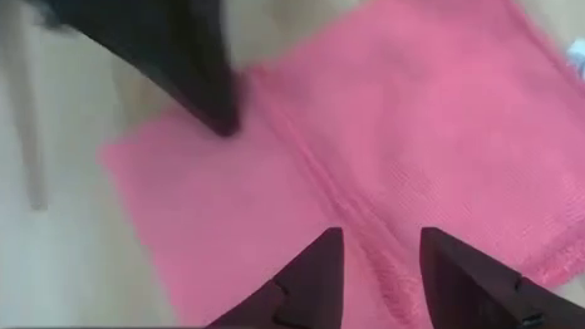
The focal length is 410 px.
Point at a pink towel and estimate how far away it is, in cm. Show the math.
Position in the image: (426, 121)
Opposite edges: (183, 323), (562, 58)
Size in pixels = sqrt((562 - 183)^2 + (323 - 58)^2) = 462 px
Actual size ≈ 21.2 cm
Distance = focal length * actual size / size in pixels = 410 * 21.2 / 462 = 18.8 cm
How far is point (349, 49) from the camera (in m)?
0.202
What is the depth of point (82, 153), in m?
0.198
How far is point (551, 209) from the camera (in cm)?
17.7
